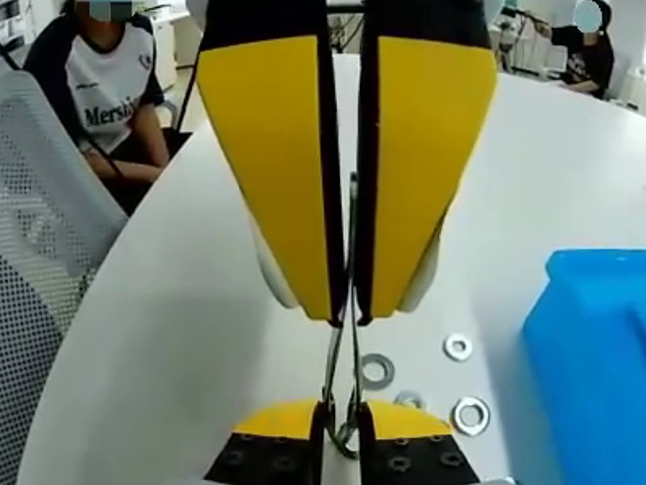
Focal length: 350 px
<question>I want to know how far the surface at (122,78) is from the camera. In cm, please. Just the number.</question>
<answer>61.9</answer>
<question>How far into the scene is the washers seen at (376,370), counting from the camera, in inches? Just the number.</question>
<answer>6.1</answer>
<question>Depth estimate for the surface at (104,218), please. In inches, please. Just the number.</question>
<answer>9.1</answer>
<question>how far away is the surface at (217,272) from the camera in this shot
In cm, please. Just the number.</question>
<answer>20.4</answer>
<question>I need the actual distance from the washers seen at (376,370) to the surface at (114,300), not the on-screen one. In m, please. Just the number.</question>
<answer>0.161</answer>
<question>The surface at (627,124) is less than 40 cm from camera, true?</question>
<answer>no</answer>
